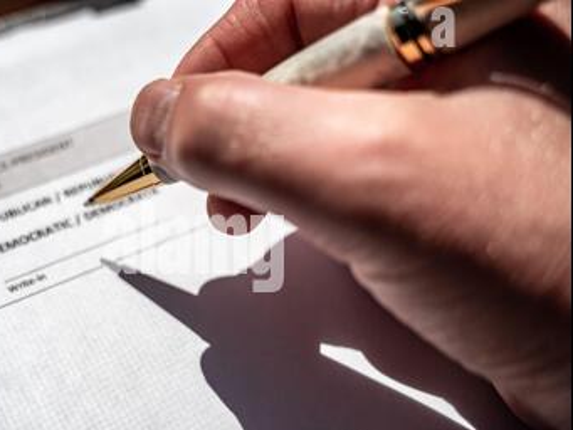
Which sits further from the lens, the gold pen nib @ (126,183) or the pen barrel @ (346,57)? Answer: gold pen nib
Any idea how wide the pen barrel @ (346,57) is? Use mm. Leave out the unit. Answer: 13
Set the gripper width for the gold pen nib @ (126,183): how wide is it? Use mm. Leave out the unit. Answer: 7
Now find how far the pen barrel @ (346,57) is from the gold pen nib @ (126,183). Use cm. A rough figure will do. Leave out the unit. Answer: 8
